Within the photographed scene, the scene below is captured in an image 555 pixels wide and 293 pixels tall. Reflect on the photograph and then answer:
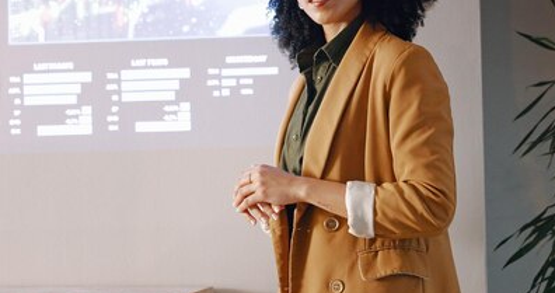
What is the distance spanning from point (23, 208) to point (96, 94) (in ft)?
1.37

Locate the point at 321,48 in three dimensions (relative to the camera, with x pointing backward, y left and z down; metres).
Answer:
(-2.03, -0.08, -0.19)

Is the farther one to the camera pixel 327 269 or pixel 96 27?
pixel 96 27

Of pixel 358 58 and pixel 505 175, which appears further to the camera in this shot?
pixel 505 175

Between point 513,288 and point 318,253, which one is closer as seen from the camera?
point 318,253

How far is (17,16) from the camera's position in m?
3.22

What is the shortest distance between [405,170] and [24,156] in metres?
1.74

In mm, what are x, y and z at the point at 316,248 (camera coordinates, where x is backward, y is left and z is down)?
(-1926, -69, 184)

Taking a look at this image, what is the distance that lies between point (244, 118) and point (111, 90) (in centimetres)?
41

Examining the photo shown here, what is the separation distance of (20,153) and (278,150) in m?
1.40

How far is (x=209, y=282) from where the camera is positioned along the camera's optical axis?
3158 millimetres

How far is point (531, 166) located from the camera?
347cm

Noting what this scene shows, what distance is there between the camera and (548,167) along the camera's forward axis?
3259 millimetres

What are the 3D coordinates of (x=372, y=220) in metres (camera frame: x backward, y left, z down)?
(-1.83, -0.16, 0.13)

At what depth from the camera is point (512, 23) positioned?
138 inches

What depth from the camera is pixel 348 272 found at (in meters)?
1.90

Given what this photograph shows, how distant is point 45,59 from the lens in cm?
321

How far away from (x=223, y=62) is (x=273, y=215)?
4.11 ft

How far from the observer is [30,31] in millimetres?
3216

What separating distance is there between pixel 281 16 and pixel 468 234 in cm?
115

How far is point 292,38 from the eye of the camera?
2.17 meters
